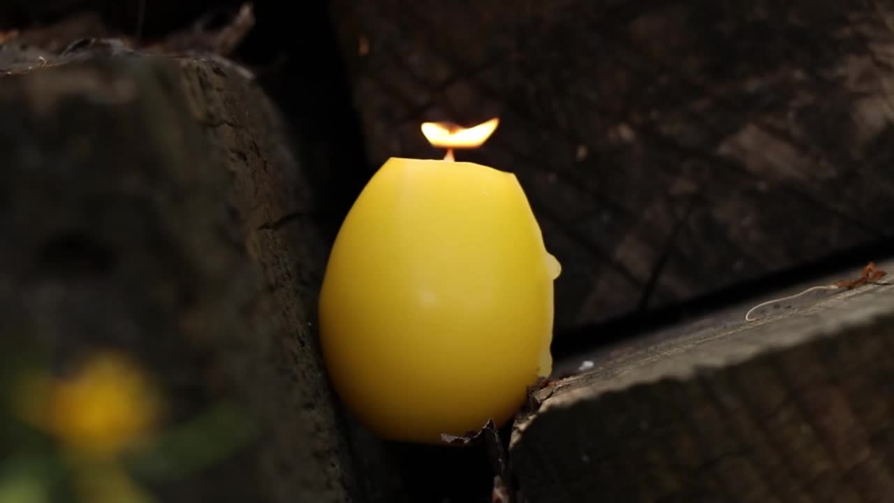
- What does the blurred yellow flower measure across? Answer in a sentence.
- The real-world width of the blurred yellow flower is close to 0.022 metres.
- What does the egg-shaped candle @ 437,300 measure across? Answer in a sentence.
- The real-world width of the egg-shaped candle @ 437,300 is close to 0.050 metres.
- How long is the small twig @ 841,283 please? Answer in a sentence.
- The maximum extent of the small twig @ 841,283 is roughly 0.033 metres.
- Range to the egg-shaped candle @ 437,300? Answer in a sentence.
- The egg-shaped candle @ 437,300 sits 0.240 metres from the camera.
- Compute the depth of the small twig @ 841,283 in camera coordinates. Answer in a sentence.
- Seen from the camera, the small twig @ 841,283 lies at a depth of 0.262 metres.
